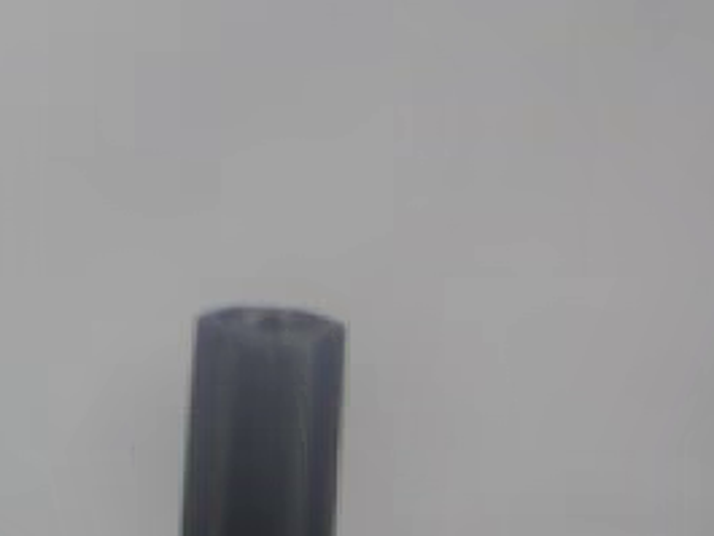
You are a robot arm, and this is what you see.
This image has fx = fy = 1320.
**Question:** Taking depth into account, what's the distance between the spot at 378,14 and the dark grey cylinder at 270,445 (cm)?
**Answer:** roughly 30.3 cm

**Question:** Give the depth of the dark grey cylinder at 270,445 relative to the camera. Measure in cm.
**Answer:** roughly 10.7 cm

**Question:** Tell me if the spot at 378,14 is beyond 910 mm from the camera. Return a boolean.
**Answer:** false

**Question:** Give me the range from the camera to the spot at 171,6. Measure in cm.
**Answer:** roughly 38.2 cm

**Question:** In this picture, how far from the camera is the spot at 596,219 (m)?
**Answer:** roughly 0.383 m

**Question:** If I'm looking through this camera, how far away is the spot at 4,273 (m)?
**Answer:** roughly 0.338 m

